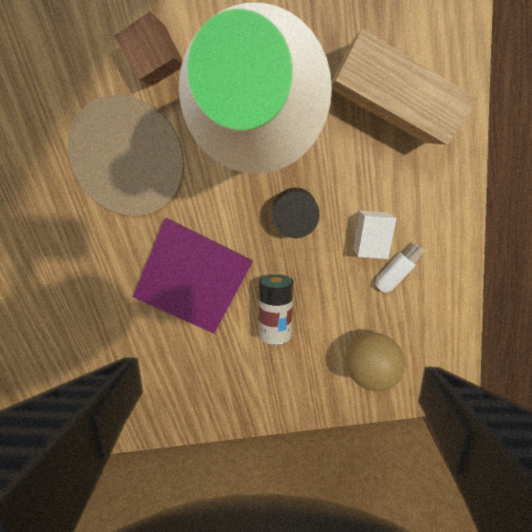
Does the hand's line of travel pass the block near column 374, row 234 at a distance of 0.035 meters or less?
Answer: No
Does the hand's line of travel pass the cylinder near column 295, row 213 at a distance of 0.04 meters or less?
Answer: Yes
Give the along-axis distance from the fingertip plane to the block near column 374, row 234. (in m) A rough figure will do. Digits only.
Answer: 0.21
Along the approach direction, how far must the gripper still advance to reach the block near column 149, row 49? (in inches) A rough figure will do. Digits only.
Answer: 8
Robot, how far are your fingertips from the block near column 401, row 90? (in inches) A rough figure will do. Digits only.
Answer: 9
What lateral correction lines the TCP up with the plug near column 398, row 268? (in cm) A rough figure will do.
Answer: right: 11
